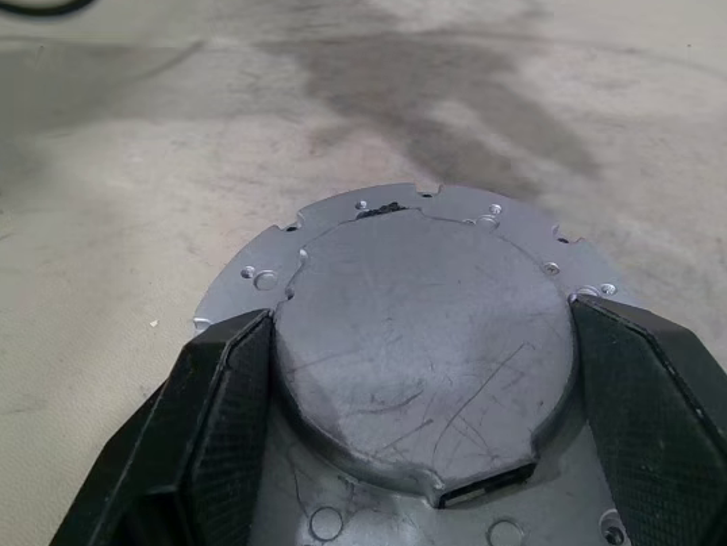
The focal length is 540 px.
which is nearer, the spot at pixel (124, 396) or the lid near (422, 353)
the lid near (422, 353)

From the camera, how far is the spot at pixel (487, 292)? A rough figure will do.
about 10 centimetres

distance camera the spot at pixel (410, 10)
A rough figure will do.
about 25 centimetres

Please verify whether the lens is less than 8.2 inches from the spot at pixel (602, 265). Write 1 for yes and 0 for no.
1

